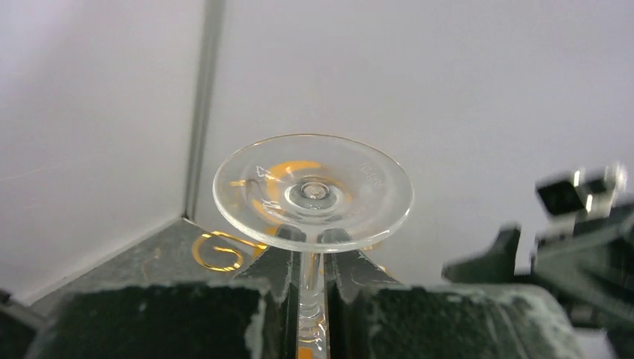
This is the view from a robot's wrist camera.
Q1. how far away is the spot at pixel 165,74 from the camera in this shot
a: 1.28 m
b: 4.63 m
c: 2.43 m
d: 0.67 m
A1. d

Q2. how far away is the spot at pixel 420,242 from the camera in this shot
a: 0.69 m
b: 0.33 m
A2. a

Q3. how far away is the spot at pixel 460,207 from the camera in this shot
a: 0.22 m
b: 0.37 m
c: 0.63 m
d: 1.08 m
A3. c

